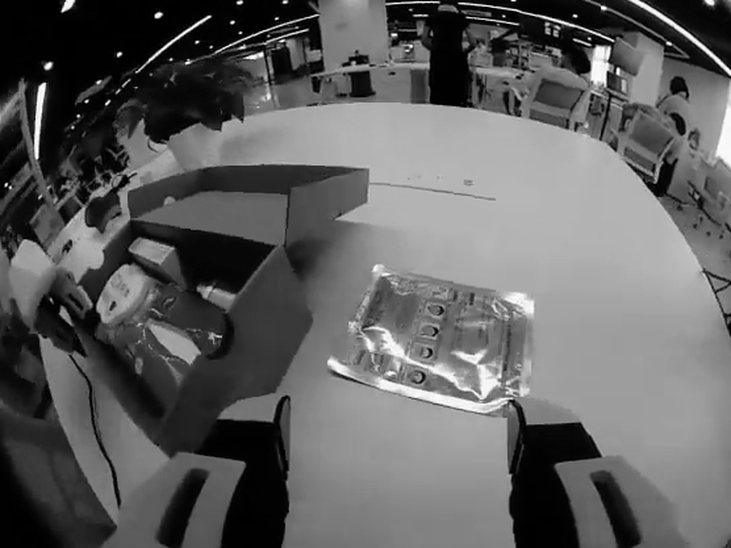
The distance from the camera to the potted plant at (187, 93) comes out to 43.7 centimetres.
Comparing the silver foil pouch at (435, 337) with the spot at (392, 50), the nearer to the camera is the silver foil pouch at (435, 337).
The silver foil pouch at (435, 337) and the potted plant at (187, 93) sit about 70.0 centimetres from each other.
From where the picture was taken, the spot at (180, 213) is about 27.2 centimetres away.
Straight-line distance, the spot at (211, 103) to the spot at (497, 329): 71.3 centimetres.
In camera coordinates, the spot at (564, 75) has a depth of 119.5 centimetres.
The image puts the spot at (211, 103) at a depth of 48.6 centimetres.
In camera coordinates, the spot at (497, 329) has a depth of 21.7 centimetres.
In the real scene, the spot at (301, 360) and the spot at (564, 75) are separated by 229.1 centimetres, point to point.
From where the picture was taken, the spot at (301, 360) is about 21.8 centimetres away.
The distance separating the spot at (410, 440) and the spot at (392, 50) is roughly 562.9 centimetres.
